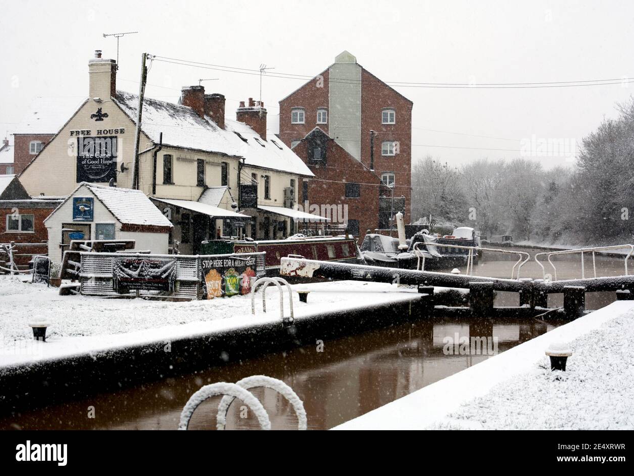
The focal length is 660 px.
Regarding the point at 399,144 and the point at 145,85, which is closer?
the point at 145,85

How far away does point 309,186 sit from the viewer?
47.5 metres

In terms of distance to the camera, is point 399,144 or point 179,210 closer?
point 179,210

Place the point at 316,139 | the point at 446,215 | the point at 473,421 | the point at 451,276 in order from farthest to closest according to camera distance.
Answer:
the point at 446,215
the point at 316,139
the point at 451,276
the point at 473,421

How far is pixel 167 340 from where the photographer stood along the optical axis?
957 centimetres

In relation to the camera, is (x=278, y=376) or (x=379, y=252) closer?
(x=278, y=376)

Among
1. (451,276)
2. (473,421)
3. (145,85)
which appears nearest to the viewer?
(473,421)

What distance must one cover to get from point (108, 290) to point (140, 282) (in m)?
0.91

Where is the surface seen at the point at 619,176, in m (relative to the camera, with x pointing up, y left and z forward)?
(4.16, -20.55, 44.86)

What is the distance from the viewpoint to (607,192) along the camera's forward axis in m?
49.2

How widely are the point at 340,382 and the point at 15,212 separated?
22.5m

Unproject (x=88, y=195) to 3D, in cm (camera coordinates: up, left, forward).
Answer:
(136, 733, 2126)

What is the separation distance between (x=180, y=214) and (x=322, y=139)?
20040 millimetres

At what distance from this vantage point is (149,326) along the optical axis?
12.2 meters

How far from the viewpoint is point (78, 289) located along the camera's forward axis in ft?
57.8

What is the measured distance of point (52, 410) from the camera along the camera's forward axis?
7.99m

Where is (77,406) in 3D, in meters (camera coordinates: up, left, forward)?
(-2.08, 2.96, 8.21)

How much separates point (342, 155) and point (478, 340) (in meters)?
35.2

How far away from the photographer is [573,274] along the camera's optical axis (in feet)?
91.7

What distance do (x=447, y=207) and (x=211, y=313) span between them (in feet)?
210

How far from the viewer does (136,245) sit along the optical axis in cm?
2208

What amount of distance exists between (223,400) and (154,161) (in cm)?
2667

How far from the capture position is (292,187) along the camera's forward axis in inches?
1651
